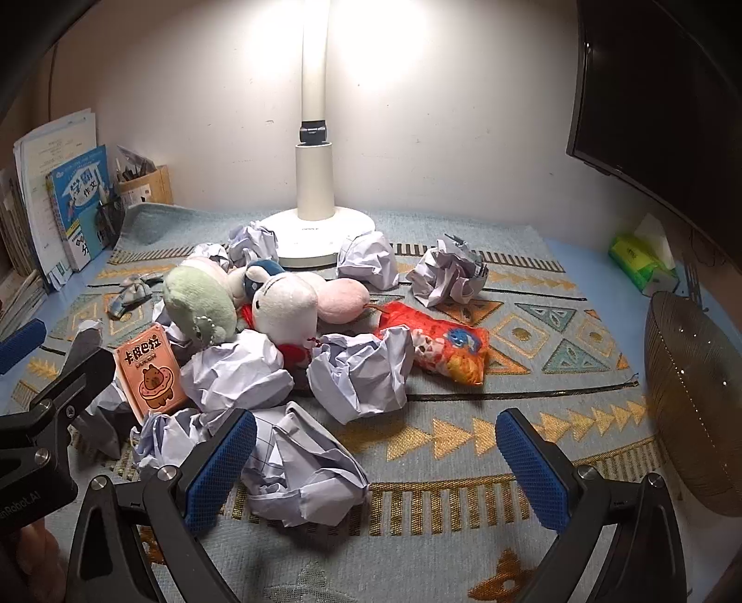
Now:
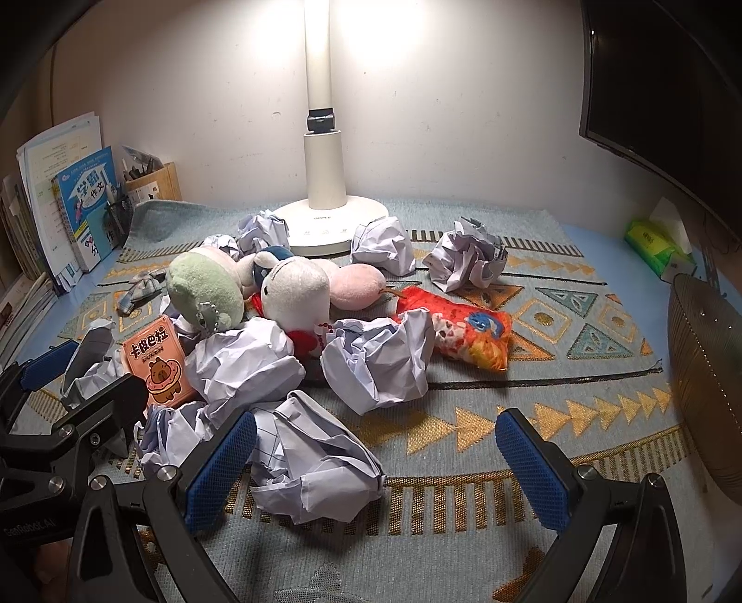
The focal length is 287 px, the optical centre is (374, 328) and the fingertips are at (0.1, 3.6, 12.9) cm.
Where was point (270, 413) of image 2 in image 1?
[268, 424]
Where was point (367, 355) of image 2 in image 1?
[350, 369]
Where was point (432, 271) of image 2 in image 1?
[415, 286]
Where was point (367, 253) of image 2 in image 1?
[353, 267]
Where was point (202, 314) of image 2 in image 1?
[199, 328]
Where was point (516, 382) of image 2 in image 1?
[492, 395]
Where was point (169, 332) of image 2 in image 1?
[162, 340]
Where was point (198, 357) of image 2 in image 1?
[195, 369]
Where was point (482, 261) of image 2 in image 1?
[463, 278]
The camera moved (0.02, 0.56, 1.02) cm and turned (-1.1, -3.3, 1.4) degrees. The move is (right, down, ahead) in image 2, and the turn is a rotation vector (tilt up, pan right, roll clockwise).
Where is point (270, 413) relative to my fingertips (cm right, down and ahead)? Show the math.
Match in image 1: (268, 424)
Lens distortion: too large to triangulate
Depth by eye ≈ 11.1 cm
Right of the camera ≈ -4.4 cm
Down from the camera ≈ 3.5 cm
From the fingertips = (right, down, depth) - fingertips = (-4.4, 3.5, 11.1) - (0.1, 3.6, 12.9) = (-4.5, -0.1, -1.8) cm
Between the fingers? maybe
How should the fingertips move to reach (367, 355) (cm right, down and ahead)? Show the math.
Match in image 1: (350, 369)
Lens distortion: small
Without the rotation = (350, 369) rotated by (1.1, 3.3, -1.4) degrees = (368, 364)
Disparity in y = 364 - 355 = 9 px, too small to triangulate
Depth by eye ≈ 13.0 cm
Right of the camera = (x - centre x) * depth / focal length = (367 - 374) * 13.0 / 287 = -0.3 cm
Down from the camera = (y - centre y) * depth / focal length = (355 - 328) * 13.0 / 287 = 1.2 cm
From the fingertips = (right, down, depth) - fingertips = (-0.3, 1.2, 13.0) - (0.1, 3.6, 12.9) = (-0.4, -2.4, 0.1) cm
Between the fingers? no
